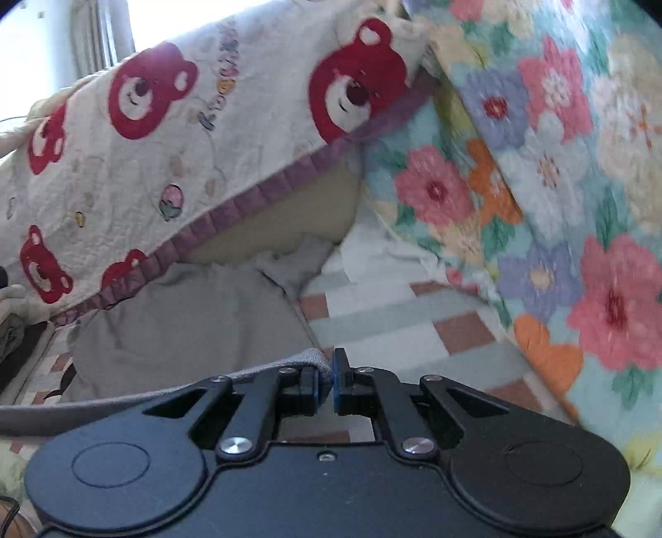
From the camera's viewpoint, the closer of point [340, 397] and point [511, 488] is point [511, 488].
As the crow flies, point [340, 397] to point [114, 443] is 6.6 cm.
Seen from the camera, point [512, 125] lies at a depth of 36.0 cm.
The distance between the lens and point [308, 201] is 62.0 cm.
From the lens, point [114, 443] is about 4.9 cm away.
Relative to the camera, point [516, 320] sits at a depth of 32.0 cm.
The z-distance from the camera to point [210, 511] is 3.9 cm.
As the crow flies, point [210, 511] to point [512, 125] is 52.4 cm.
